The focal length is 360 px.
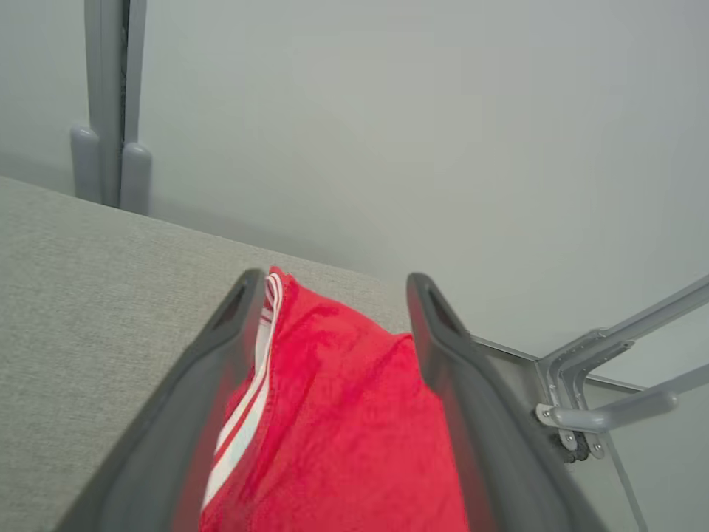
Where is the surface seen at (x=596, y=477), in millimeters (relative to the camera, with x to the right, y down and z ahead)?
(510, 447, 763)

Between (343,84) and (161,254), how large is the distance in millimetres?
300

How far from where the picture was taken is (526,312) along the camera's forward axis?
790 mm

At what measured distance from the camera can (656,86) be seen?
440mm

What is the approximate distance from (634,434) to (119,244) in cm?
100.9

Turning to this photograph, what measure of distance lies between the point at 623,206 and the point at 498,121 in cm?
27.3

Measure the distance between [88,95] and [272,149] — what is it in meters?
0.242

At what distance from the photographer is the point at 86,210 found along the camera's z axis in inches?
10.86

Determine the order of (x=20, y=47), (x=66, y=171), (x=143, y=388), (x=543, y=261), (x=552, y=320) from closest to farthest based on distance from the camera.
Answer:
1. (x=143, y=388)
2. (x=20, y=47)
3. (x=66, y=171)
4. (x=543, y=261)
5. (x=552, y=320)

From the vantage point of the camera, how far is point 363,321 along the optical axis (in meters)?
0.289

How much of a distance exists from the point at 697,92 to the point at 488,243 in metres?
0.328

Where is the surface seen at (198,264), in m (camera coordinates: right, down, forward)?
(-0.129, -0.001, 0.290)

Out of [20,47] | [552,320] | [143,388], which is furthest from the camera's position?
[552,320]

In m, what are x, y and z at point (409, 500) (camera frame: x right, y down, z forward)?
(0.034, 0.147, 0.226)

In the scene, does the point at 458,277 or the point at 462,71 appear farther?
the point at 458,277

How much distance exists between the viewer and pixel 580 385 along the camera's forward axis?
82.9 centimetres

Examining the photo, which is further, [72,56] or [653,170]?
[653,170]

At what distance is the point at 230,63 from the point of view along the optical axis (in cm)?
41.4

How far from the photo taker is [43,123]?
0.450m

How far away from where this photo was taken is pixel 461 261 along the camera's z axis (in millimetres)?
677

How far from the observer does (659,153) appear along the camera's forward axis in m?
0.505

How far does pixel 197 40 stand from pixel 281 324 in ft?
1.170

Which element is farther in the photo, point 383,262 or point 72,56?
point 383,262
